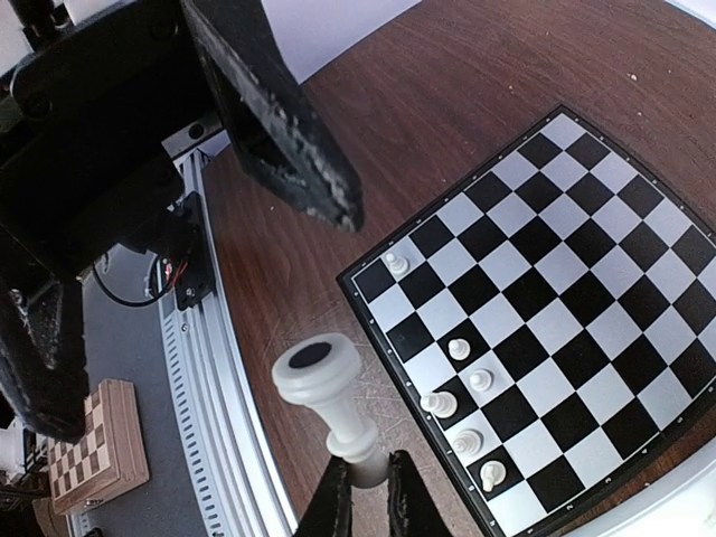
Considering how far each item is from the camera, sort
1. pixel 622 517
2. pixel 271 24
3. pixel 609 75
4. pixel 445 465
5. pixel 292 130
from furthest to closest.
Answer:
pixel 271 24, pixel 609 75, pixel 445 465, pixel 622 517, pixel 292 130

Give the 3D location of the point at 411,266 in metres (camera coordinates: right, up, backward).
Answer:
(0.040, -0.001, -0.322)

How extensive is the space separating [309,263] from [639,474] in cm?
35.9

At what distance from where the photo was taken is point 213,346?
0.418m

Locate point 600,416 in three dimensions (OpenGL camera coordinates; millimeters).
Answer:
(161, -103, -210)

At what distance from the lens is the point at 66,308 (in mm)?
81

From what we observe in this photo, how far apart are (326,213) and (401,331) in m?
0.239

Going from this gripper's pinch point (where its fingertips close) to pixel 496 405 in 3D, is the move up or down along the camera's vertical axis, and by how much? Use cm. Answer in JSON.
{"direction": "down", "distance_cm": 4.5}

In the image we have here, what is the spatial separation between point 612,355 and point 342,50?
566 mm

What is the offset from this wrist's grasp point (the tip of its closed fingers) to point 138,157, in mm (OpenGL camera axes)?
(-74, 89, -12)

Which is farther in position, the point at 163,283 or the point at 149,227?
the point at 163,283

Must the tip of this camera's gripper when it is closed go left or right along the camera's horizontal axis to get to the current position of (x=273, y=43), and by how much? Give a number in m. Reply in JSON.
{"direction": "left", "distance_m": 0.021}

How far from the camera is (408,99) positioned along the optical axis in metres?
0.427

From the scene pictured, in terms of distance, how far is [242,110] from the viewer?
9.8 cm

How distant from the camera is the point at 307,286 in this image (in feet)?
1.273

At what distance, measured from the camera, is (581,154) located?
0.934 ft

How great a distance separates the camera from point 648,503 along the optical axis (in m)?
0.162

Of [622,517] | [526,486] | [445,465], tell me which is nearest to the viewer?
[622,517]

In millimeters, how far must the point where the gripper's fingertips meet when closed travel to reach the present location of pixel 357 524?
242

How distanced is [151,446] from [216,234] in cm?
30.4

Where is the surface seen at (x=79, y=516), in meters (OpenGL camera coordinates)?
(-0.501, -0.443, -0.436)

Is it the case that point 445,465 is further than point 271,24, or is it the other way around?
point 271,24

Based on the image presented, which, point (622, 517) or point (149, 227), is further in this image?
point (149, 227)

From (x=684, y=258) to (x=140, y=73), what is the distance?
0.334 metres

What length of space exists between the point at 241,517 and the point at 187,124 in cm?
37.0

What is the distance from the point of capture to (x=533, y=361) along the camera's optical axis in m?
0.247

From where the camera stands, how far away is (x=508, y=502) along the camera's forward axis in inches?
8.48
